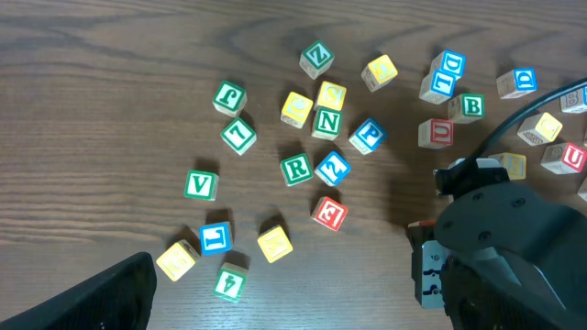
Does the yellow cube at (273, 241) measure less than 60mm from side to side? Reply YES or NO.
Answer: YES
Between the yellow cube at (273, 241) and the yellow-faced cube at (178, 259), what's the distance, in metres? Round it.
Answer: Around 0.10m, point to point.
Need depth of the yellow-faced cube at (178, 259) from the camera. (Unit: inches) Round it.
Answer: Depth: 13in.
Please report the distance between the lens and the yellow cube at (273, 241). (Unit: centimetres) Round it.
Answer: The camera is 33cm from the yellow cube at (273, 241).
